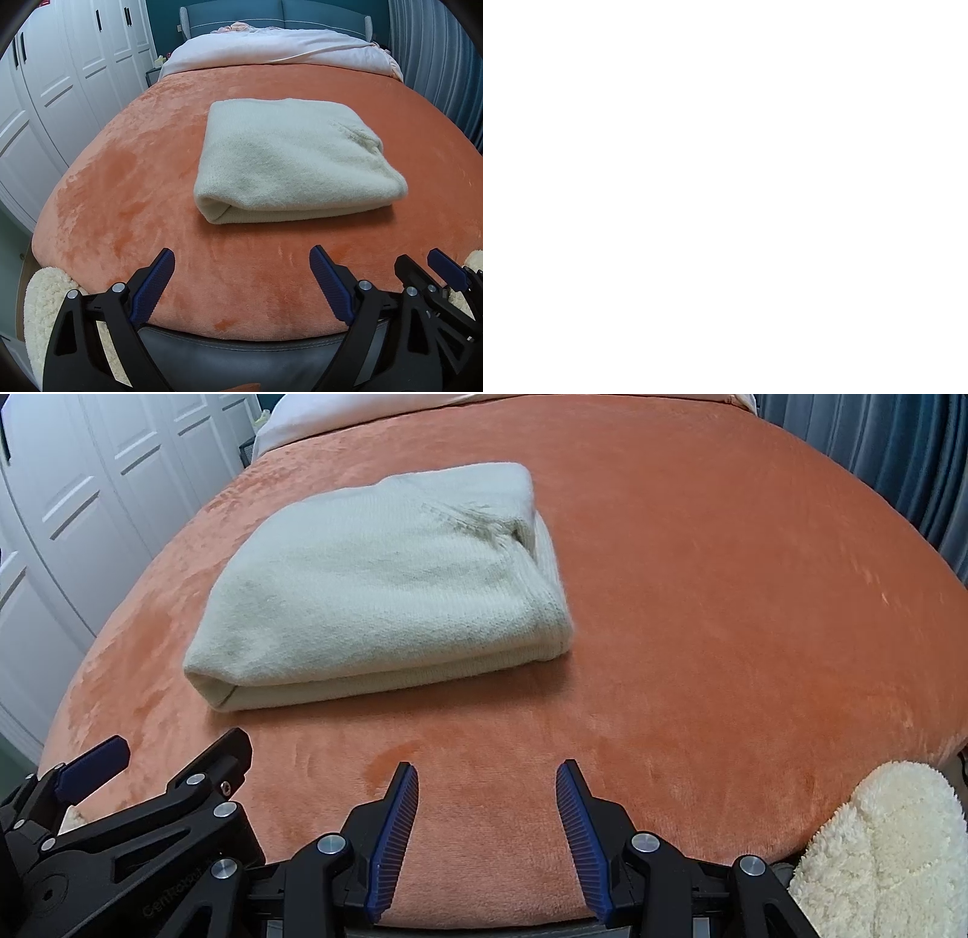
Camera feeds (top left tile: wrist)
> How far does the orange blanket at (120, 180) lie from the point of view of this shot?
Around 26.1 cm
> Estimate, in the real 3D scene, the distance from the orange blanket at (120, 180) to the spot at (368, 148).
Around 36.9 cm
> I'd like the distance from the camera to the spot at (121, 150).
Around 32.6 cm
> The spot at (348, 214) and the spot at (144, 207): distance?
Around 25.2 cm
